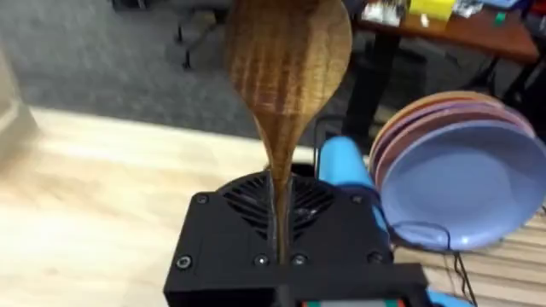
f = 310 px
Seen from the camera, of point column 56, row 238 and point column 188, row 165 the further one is point column 188, row 165.
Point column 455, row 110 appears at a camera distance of 0.324 m.
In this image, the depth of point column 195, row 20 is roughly 2.901 m.
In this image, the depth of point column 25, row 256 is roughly 0.355 m.
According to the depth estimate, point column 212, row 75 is 2.270 m from the camera.
